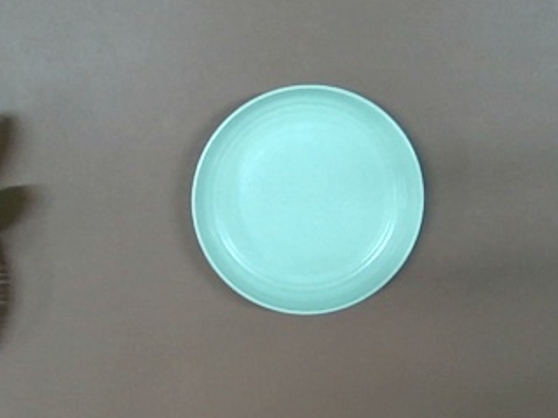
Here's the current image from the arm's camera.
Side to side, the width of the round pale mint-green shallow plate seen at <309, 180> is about 19.9cm.
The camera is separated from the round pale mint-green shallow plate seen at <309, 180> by 59.7cm.
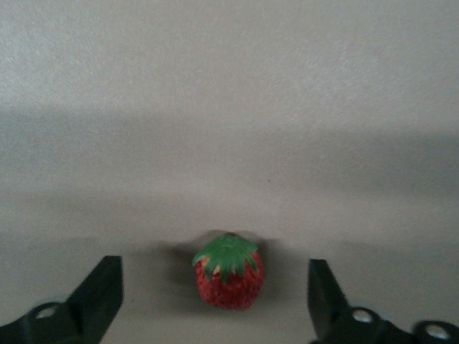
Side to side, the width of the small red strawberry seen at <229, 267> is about 3.0cm.
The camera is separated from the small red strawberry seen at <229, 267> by 15.4cm.
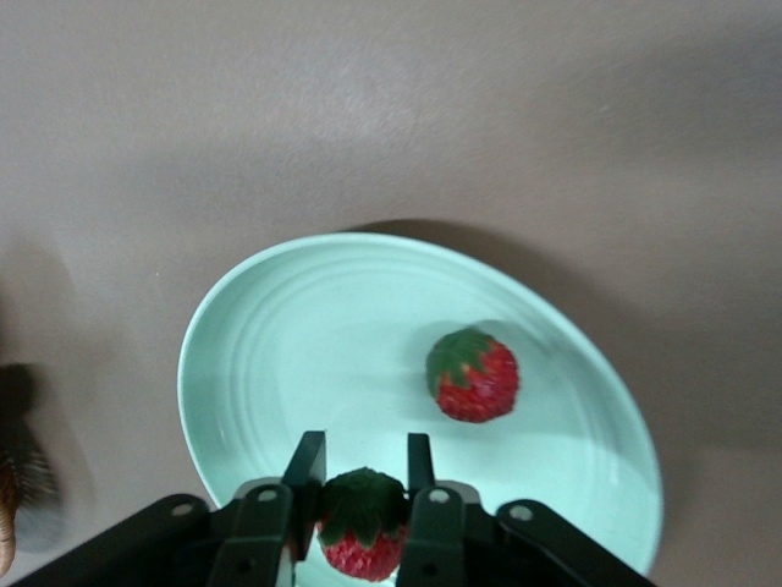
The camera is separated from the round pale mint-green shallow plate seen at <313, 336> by 20.4cm.
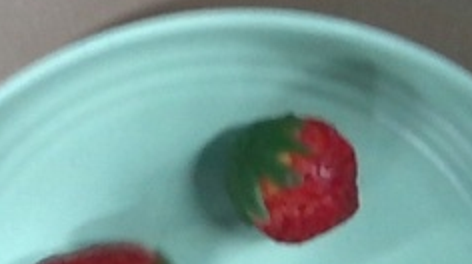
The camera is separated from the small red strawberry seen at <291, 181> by 18.2cm.
